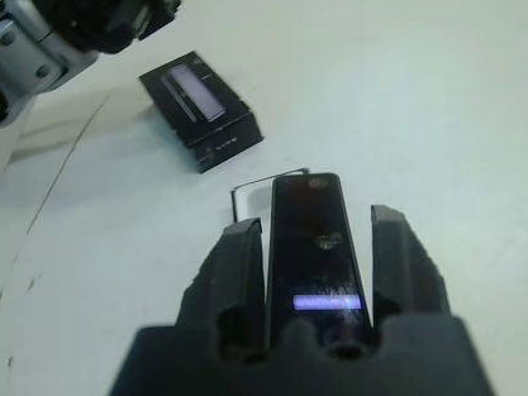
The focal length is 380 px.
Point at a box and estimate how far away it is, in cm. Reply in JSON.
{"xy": [214, 123], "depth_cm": 25.7}
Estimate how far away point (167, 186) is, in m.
0.264
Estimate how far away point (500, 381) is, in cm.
16.1
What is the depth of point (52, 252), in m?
0.247
